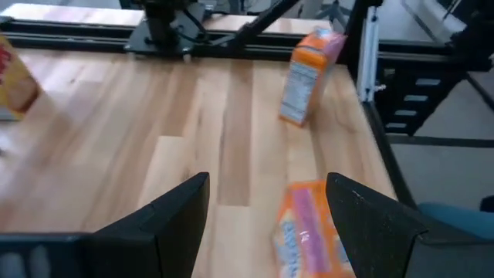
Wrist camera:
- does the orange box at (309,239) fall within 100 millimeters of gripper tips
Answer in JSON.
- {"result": true}
